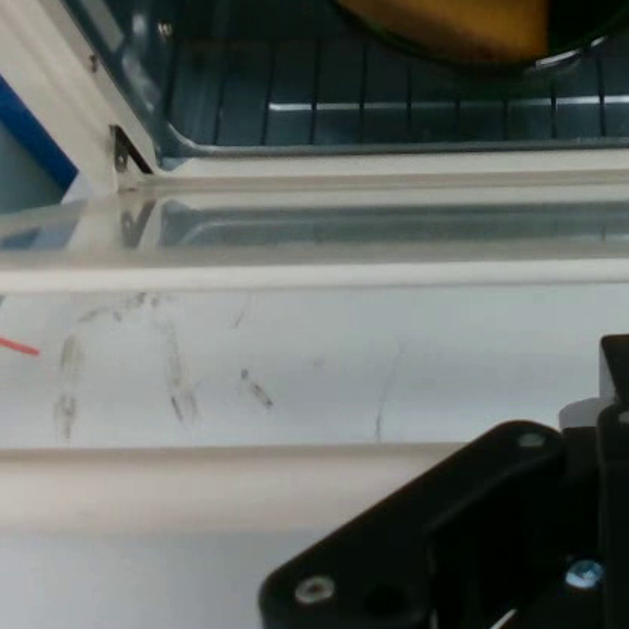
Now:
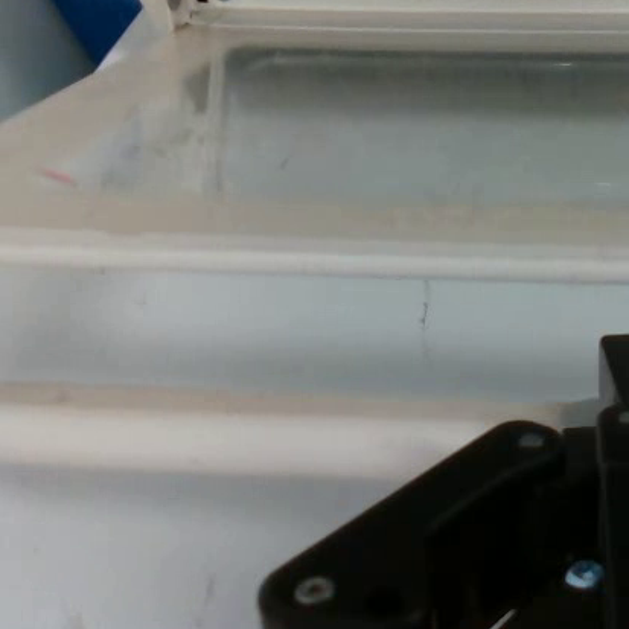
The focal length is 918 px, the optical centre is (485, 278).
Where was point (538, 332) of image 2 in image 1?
hidden
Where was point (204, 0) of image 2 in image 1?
[148, 172]
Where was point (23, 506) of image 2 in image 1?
out of view
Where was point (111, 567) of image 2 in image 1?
out of view
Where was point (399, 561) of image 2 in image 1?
on the gripper
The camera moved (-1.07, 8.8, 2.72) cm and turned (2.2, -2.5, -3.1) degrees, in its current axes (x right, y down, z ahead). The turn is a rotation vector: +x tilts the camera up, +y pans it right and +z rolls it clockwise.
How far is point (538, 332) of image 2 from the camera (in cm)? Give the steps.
Match in image 1: hidden, so can't triangulate
Depth by eye ≈ 39.3 cm
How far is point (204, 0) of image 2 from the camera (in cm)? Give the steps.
Match in image 1: (148, 172)
Lens distortion: small
Without the rotation = (148, 172) rotated by (-2.2, 2.5, 3.1) degrees = (199, 192)
Shift in y = 192 - 0 = 192 px
Pixels from centre = 192 - 278 = -86 px
Depth = (focal length × move down - pixels from centre × move ahead) / shift = (918 × 8.8 - (-86) × 2.72) / 192 = (8078.4 - (-233.92)) / 192 = 8312.32 / 192 = 43.3 cm
